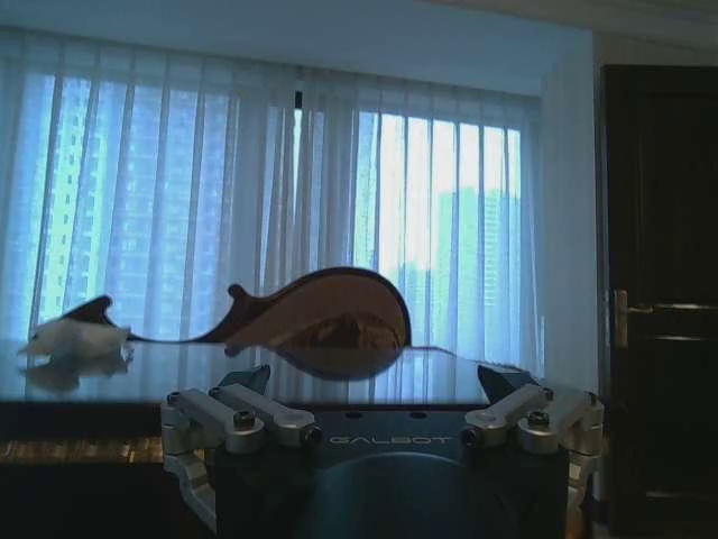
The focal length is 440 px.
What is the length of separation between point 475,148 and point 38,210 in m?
2.422

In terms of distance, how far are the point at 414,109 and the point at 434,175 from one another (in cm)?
41.8

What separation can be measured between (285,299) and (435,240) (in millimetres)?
1088

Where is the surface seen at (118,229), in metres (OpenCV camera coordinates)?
(-1.225, -0.218, 2.251)

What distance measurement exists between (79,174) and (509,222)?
7.911 feet

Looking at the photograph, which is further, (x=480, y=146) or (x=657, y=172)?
(x=480, y=146)

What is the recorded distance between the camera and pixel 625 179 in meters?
1.794

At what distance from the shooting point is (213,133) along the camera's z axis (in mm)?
2376

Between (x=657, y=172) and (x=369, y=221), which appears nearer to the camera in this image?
(x=657, y=172)

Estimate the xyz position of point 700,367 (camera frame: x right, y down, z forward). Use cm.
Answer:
(136.4, 38.0, 172.3)

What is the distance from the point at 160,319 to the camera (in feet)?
7.396

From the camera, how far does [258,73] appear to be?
2433 millimetres

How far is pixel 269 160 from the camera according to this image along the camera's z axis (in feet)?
7.916

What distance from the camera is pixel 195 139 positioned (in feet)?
7.719

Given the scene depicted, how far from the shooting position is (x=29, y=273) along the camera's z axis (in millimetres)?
2161

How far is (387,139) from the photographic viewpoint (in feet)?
8.425

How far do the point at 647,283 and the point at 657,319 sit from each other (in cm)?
14.7

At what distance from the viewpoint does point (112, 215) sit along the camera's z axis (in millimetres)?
2254

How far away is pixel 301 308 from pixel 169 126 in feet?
4.280

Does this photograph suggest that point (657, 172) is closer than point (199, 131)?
Yes

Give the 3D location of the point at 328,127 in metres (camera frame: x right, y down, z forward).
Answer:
(-0.156, -0.822, 2.498)
